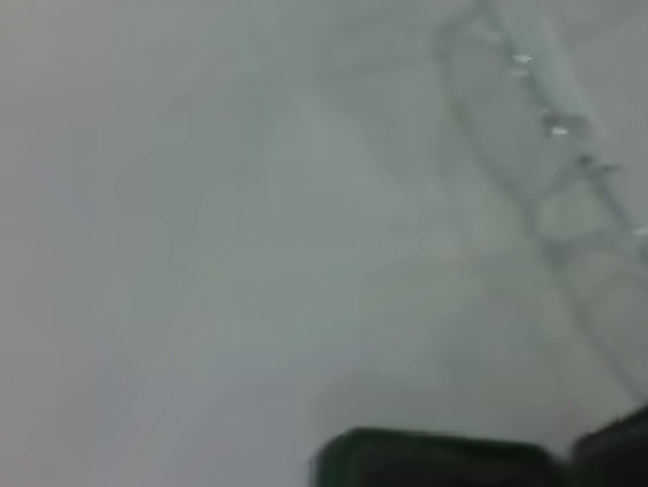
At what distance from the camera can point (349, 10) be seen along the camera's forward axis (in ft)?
1.179

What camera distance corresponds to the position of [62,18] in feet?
1.310

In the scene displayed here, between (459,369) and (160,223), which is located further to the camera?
(160,223)

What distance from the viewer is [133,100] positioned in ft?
1.238

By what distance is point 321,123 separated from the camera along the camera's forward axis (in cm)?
35.0

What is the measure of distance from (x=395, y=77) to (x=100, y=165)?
10.0cm

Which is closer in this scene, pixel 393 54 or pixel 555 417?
pixel 555 417

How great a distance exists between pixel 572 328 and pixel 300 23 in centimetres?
13.2

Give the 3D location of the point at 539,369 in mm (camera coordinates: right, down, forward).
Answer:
(55, 32, 301)

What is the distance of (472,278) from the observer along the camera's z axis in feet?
1.035

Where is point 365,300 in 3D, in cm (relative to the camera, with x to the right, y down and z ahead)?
(1.1, 1.6, 32.5)

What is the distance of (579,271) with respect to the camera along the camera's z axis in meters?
0.306

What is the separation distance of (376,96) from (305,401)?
3.65 inches

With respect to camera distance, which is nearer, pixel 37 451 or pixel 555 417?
pixel 555 417

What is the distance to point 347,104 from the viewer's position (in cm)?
34.8

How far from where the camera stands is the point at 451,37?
1.127 feet

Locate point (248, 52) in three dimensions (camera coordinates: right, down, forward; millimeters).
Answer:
(-24, -60, 368)

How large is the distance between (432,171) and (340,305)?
0.152ft

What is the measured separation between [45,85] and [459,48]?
5.61 inches

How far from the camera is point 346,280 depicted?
0.329 metres
